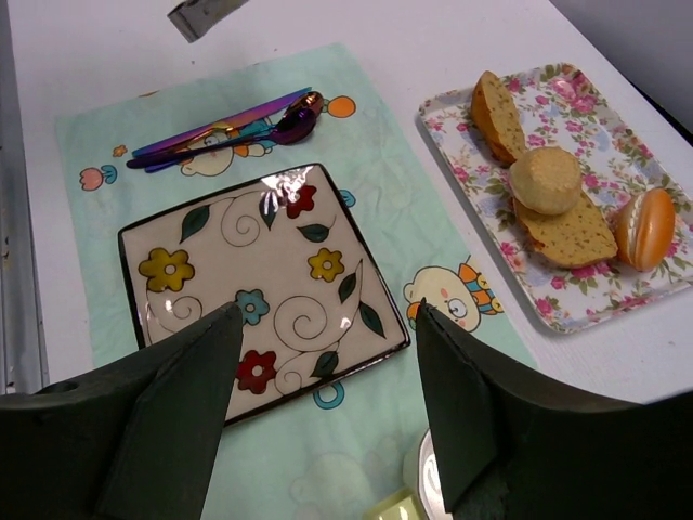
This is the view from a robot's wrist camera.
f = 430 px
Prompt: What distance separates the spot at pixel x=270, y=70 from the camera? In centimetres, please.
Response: Depth: 52.0 cm.

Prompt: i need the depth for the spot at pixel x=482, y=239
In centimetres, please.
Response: Close to 42.1 cm.

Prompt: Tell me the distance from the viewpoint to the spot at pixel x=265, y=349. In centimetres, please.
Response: Approximately 36.1 cm.

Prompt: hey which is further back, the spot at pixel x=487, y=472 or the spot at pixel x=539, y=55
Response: The farther one is the spot at pixel x=539, y=55.

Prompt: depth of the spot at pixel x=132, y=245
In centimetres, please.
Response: I'd estimate 39.5 cm.

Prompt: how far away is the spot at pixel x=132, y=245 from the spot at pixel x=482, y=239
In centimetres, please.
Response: About 33.6 cm.

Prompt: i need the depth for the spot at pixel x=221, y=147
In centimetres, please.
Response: Around 46.6 cm.

